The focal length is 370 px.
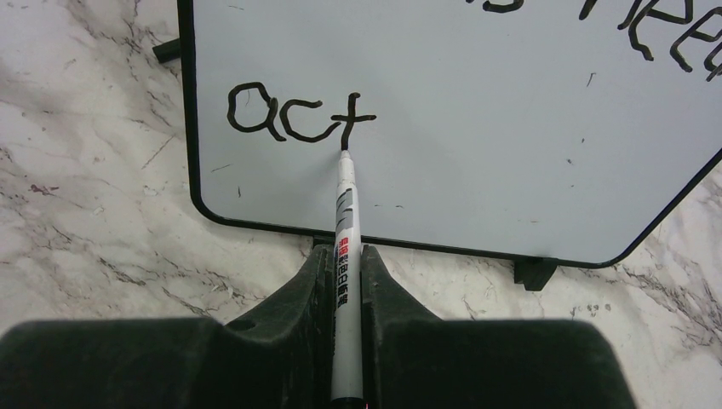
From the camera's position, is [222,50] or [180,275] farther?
[180,275]

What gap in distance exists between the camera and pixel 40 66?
0.236 metres

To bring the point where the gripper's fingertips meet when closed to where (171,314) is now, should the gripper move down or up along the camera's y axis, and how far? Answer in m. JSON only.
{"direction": "down", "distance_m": 0.046}

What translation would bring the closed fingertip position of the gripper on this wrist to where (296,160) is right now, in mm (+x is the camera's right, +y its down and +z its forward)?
(-30, -44, 49)

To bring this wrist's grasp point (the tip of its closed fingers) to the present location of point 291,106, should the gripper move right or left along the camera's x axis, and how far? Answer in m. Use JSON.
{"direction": "left", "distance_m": 0.029}

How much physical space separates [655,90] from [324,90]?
0.164m

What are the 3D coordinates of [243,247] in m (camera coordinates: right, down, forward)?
(-0.078, 0.026, 0.241)

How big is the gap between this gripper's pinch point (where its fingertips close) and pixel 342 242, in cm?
0.9

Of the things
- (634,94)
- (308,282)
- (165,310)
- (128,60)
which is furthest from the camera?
(128,60)

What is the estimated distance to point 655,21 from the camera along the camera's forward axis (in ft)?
0.532

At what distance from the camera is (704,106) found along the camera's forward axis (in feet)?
0.625

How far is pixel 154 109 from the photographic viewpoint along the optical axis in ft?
0.813

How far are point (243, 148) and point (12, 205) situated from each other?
0.484 ft

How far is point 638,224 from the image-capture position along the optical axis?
245mm

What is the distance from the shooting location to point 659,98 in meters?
0.185

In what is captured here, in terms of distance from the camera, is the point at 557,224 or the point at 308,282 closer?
the point at 308,282

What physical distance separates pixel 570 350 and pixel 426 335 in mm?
12

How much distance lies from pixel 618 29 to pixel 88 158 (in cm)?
29.9

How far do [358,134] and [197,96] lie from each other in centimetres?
7.9

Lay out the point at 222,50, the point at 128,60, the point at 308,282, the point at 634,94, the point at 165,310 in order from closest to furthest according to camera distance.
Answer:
1. the point at 308,282
2. the point at 222,50
3. the point at 634,94
4. the point at 165,310
5. the point at 128,60

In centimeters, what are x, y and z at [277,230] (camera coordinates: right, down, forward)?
(-5.4, 1.4, 23.1)

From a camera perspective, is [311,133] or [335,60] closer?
[335,60]

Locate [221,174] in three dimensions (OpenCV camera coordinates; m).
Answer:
(-0.077, -0.018, 0.201)

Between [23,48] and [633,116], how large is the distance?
1.207 ft

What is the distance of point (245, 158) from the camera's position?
19.5cm

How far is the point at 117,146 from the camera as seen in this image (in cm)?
23.6

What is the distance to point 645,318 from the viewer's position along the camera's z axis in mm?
307
